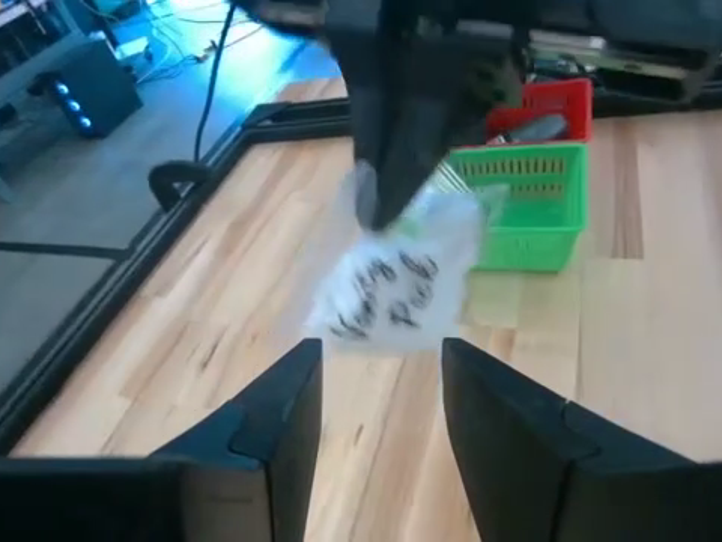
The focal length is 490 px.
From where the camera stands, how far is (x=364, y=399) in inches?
14.35

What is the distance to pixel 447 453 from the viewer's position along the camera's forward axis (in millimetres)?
320

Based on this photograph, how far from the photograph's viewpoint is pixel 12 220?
9.160 ft

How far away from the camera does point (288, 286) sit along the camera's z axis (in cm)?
47.5

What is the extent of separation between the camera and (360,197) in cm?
19.3

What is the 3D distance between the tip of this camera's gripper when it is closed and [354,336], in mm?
96

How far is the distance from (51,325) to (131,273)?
1791 mm

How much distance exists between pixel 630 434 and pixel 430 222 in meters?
0.152

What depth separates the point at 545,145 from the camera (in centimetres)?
43.1

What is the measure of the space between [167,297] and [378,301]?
1.223 ft

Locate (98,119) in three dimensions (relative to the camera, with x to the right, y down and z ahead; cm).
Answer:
(-182.3, -104.9, 330.7)

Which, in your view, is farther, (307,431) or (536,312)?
(536,312)

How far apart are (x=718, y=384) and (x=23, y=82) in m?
3.826

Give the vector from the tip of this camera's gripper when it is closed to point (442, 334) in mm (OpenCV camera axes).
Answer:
(31, 9, 117)

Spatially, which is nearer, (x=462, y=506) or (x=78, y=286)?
(x=462, y=506)

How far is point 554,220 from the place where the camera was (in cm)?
44.4

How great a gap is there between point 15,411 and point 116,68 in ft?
11.832

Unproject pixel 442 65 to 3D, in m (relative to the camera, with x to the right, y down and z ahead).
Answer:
(0.027, -0.068, 0.162)

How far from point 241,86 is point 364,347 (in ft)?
11.029

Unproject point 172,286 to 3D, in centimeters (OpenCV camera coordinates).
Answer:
(-20.6, 1.7, 52.3)

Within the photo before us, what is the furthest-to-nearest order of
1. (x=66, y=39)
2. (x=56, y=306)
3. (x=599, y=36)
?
(x=66, y=39), (x=56, y=306), (x=599, y=36)

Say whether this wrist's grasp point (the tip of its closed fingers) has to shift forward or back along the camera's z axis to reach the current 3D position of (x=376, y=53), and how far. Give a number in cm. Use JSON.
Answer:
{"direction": "forward", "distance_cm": 6.0}

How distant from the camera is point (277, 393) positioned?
7.5 cm

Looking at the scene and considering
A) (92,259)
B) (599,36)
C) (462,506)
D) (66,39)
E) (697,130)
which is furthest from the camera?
(66,39)

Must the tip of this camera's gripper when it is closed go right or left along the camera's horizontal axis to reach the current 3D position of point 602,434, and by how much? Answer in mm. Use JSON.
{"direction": "right", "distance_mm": 26}

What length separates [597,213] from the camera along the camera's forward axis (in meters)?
0.440
